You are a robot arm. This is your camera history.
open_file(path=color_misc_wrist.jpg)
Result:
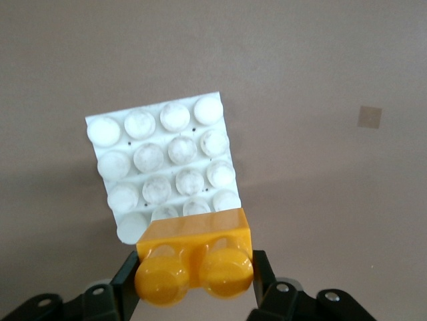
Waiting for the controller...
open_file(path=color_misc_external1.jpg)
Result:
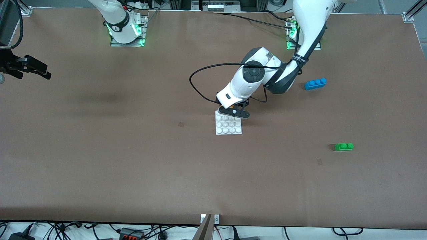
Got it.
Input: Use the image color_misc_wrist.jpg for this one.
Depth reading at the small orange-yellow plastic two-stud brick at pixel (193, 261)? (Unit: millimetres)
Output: 138 mm
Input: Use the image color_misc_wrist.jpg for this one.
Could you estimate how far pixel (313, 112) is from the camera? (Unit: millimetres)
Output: 284 mm
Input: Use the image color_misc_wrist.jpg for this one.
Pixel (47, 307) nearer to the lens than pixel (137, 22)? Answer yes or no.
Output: yes
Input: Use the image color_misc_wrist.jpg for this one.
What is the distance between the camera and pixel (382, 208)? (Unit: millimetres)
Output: 323 mm
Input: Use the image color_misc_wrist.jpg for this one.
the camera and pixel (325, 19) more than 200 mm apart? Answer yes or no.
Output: yes
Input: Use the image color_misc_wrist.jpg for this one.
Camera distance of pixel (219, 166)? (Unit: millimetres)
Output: 249 mm
